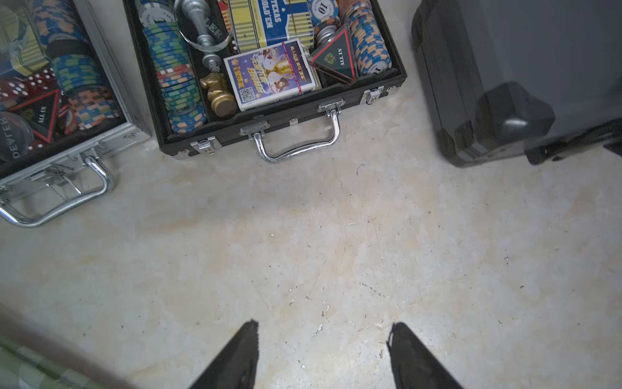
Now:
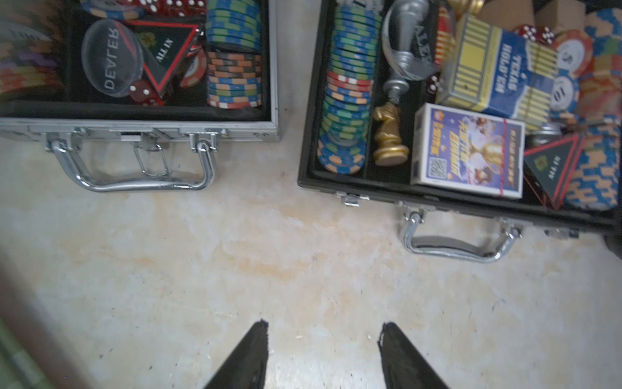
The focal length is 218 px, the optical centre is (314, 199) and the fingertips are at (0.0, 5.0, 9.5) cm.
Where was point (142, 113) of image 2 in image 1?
[36, 155]
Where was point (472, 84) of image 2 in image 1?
[248, 32]
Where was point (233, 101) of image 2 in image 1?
[93, 120]
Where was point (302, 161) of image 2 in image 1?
[158, 136]
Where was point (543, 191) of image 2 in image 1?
[342, 76]
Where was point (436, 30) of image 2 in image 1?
[220, 11]
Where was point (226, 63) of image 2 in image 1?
[79, 99]
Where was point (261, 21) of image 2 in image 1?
[97, 64]
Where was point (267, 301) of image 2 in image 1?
[187, 245]
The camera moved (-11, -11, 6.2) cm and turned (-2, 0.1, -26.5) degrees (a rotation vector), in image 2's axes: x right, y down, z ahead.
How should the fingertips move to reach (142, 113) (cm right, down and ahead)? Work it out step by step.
Match in image 1: (36, 155)
Lens distortion: small
Corrected for the turn = (36, 155) rotated by (2, -0.1, 26.5) degrees = (82, 25)
Shift in y = 25 - 113 = -88 px
Pixels from centre = 25 - 199 = -174 px
Depth = (focal length × move down - pixels from centre × move ahead) / shift = (218 × (-11) - (-174) × 6.2) / (-88) = (-2398 - (-1078.8)) / (-88) = -1319.2 / (-88) = 15.0 cm
Right of the camera ≈ -11.9 cm
Down from the camera ≈ -5.5 cm
Offset = (right, down, depth) - fingertips = (-11.9, -5.5, 15.0) - (0.0, 5.0, 9.5) = (-11.9, -10.5, 5.5) cm
Between the fingers? no
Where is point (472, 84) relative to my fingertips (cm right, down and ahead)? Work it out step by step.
Match in image 1: (248, 32)
Lens distortion: small
Corrected for the turn = (248, 32) rotated by (2, -0.1, 26.5) degrees = (331, 7)
Shift in x = 331 - 472 = -141 px
Pixels from centre = 331 - 314 = 17 px
Depth = (focal length × move right - pixels from centre × move ahead) / shift = (218 × (-11) - 17 × 6.2) / (-141) = (-2398 - 105.4) / (-141) = -2503.4 / (-141) = 17.8 cm
Right of the camera ≈ 12.9 cm
Down from the camera ≈ -8.8 cm
Offset = (right, down, depth) - fingertips = (12.9, -8.8, 17.8) - (0.0, 5.0, 9.5) = (12.9, -13.8, 8.3) cm
Between the fingers? no
